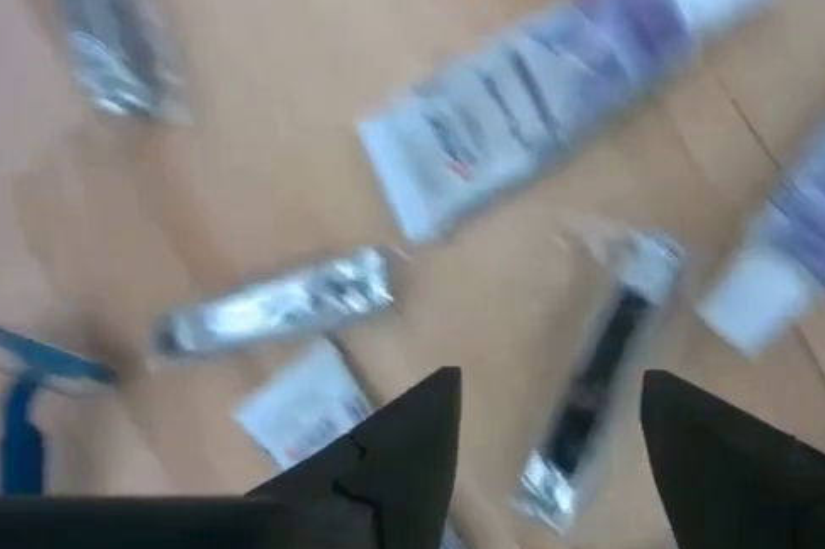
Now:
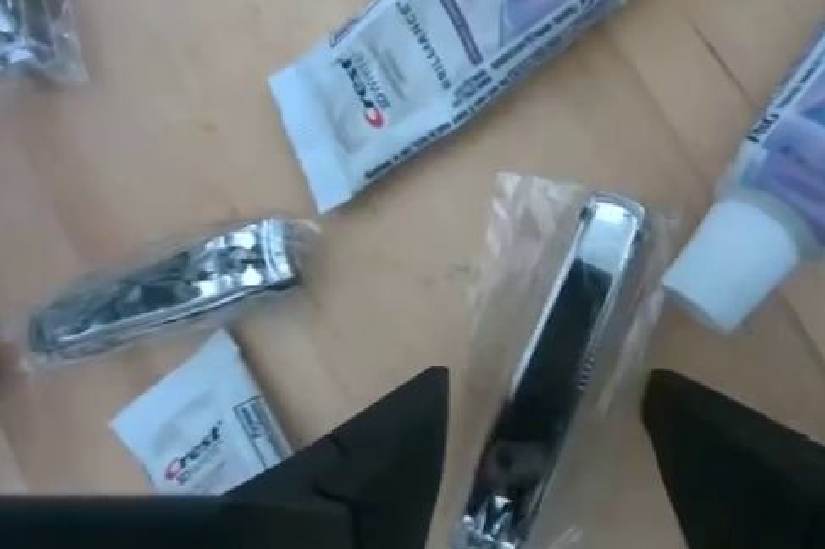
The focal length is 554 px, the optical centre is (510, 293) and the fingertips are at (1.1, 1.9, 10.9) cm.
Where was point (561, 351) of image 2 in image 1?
[605, 361]
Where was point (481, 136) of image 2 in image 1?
[548, 178]
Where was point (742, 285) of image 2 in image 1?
[761, 318]
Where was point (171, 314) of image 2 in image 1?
[286, 328]
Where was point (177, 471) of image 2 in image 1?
[297, 452]
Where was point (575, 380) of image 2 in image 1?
[615, 381]
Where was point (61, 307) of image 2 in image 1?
[188, 322]
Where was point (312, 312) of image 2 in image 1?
[400, 323]
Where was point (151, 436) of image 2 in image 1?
[271, 424]
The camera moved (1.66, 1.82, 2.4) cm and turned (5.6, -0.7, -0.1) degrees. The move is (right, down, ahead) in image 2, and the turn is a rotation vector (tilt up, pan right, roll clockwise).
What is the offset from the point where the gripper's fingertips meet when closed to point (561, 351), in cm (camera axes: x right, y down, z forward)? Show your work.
Match in image 1: (605, 361)
Lens distortion: small
With the camera's turn undone = (605, 361) rotated by (-5.6, 0.7, 0.1) degrees = (614, 417)
Parallax in y = 417 - 351 = 66 px
Pixels from centre = 417 - 293 = 124 px
Depth = (focal length * move down - pixels from centre * move ahead) / parallax = (554 * 1.82 - 124 * 2.4) / 66 = (1008.28 - 297.6) / 66 = 710.68 / 66 = 10.8 cm
Right of the camera = (x - centre x) * depth / focal length = (561 - 510) * 10.8 / 554 = 1.0 cm
Down from the camera = (y - centre y) * depth / focal length = (351 - 293) * 10.8 / 554 = 1.1 cm
Offset = (right, down, depth) - fingertips = (1.0, 1.1, 10.8) - (1.1, 1.9, 10.9) = (-0.1, -0.8, -0.1) cm
Between the fingers? yes
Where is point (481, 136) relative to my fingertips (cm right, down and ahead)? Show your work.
Match in image 1: (548, 178)
Lens distortion: small
With the camera's turn undone = (548, 178) rotated by (-5.6, 0.7, 0.1) degrees = (554, 234)
Parallax in y = 234 - 136 = 98 px
Pixels from centre = 234 - 293 = -59 px
Depth = (focal length * move down - pixels from centre * move ahead) / parallax = (554 * 1.82 - (-59) * 2.4) / 98 = (1008.28 - (-141.6)) / 98 = 1149.88 / 98 = 11.7 cm
Right of the camera = (x - centre x) * depth / focal length = (481 - 510) * 11.7 / 554 = -0.6 cm
Down from the camera = (y - centre y) * depth / focal length = (136 - 293) * 11.7 / 554 = -3.3 cm
Offset = (right, down, depth) - fingertips = (-0.6, -3.3, 11.7) - (1.1, 1.9, 10.9) = (-1.7, -5.2, 0.8) cm
Between the fingers? no
